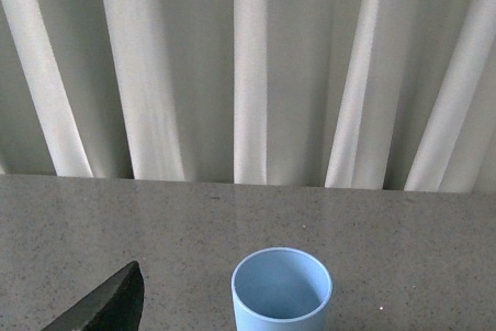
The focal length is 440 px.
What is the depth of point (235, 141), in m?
0.613
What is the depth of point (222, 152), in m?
0.653
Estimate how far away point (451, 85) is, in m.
0.541
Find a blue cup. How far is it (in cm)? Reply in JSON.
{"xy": [282, 286], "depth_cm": 38.5}
